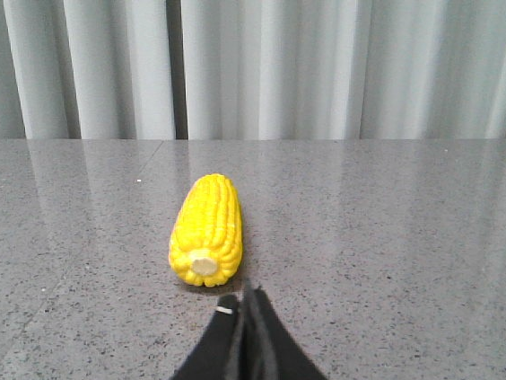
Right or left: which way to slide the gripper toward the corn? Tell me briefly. The corn is positioned to the gripper's left.
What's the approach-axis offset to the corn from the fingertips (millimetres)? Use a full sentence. The fingertips would draw even with the corn after a forward move of 158 millimeters.
